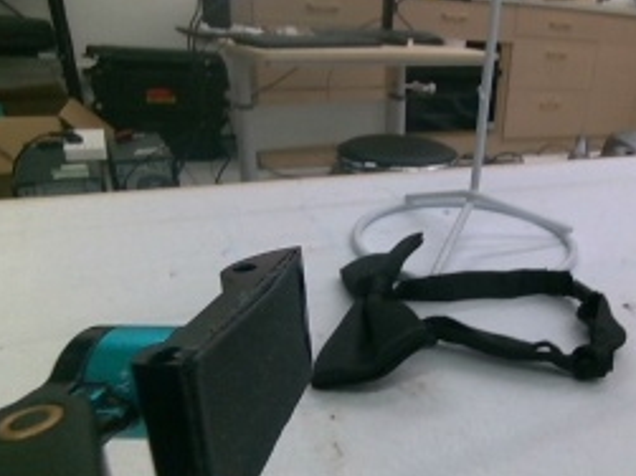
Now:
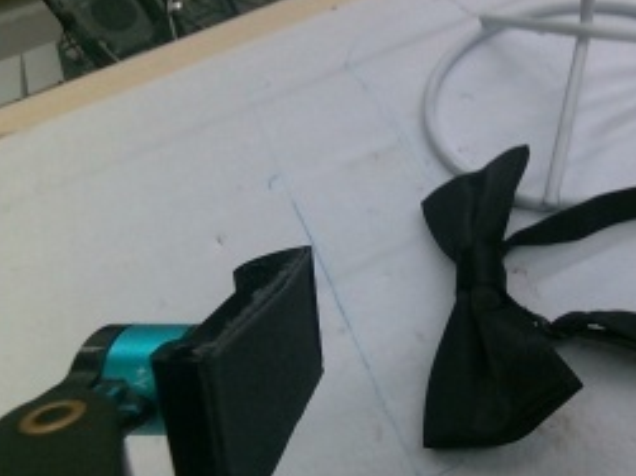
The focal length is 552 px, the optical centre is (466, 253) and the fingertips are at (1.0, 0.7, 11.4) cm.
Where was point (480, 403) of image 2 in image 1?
[359, 352]
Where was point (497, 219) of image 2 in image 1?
[394, 265]
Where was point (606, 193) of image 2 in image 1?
[471, 271]
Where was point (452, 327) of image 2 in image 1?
[347, 320]
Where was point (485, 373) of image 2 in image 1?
[366, 337]
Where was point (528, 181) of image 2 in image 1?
[419, 263]
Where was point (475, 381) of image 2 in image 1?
[358, 347]
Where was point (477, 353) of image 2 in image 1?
[364, 332]
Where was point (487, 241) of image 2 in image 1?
[384, 273]
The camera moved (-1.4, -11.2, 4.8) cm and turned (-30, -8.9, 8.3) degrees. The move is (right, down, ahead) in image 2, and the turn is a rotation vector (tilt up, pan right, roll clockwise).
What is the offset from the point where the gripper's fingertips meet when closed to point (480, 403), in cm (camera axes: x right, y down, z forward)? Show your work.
Same point in image 1: (359, 352)
Lens distortion: small
Corrected for the turn = (359, 352) rotated by (30, 8.9, -8.3) degrees = (439, 64)
Disparity in y = 64 - 403 = -339 px
Pixels from centre = 64 - 253 = -189 px
Depth = (focal length * move down - pixels from centre * move ahead) / disparity = (552 * (-11.2) - (-189) * 4.8) / (-339) = (-6182.4 - (-907.2)) / (-339) = -5275.2 / (-339) = 15.6 cm
Right of the camera = (x - centre x) * depth / focal length = (480 - 466) * 15.6 / 552 = 0.4 cm
Down from the camera = (y - centre y) * depth / focal length = (403 - 253) * 15.6 / 552 = 4.2 cm
Offset = (right, down, depth) - fingertips = (0.4, 4.2, 15.6) - (1.0, 0.7, 11.4) = (-0.6, 3.5, 4.2) cm
Would the fingertips close on that exact spot? no
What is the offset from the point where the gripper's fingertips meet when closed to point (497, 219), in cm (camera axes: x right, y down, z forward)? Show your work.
Same point in image 1: (394, 265)
Lens distortion: small
Corrected for the turn = (394, 265) rotated by (30, 8.9, -8.3) degrees = (458, -42)
Disparity in y = -42 - 219 = -261 px
Pixels from centre = -42 - 253 = -295 px
Depth = (focal length * move down - pixels from centre * move ahead) / disparity = (552 * (-11.2) - (-295) * 4.8) / (-261) = (-6182.4 - (-1416)) / (-261) = -4766.4 / (-261) = 18.3 cm
Right of the camera = (x - centre x) * depth / focal length = (497 - 466) * 18.3 / 552 = 1.0 cm
Down from the camera = (y - centre y) * depth / focal length = (219 - 253) * 18.3 / 552 = -1.1 cm
Offset = (right, down, depth) - fingertips = (1.0, -1.1, 18.3) - (1.0, 0.7, 11.4) = (0.0, -1.8, 6.9) cm
Would the fingertips close on that exact spot? no
